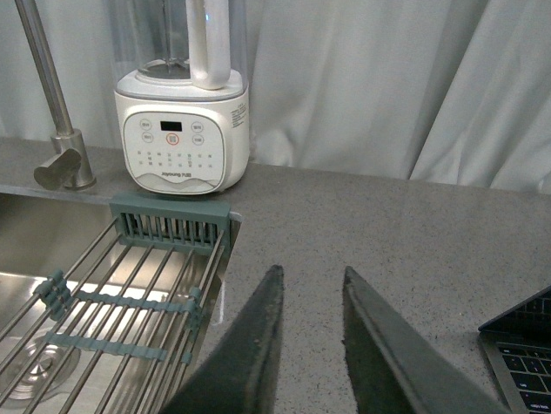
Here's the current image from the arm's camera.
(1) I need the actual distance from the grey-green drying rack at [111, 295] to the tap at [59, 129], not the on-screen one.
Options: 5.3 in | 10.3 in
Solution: 10.3 in
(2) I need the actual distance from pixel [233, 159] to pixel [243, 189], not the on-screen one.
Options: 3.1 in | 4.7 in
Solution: 3.1 in
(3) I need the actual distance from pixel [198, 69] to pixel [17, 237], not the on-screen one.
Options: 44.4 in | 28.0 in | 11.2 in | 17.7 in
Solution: 17.7 in
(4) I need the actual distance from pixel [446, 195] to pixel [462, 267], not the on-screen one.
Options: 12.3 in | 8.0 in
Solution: 8.0 in
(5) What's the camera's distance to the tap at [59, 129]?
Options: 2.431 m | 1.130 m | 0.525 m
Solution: 0.525 m
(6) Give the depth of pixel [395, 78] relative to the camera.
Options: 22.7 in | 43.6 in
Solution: 22.7 in
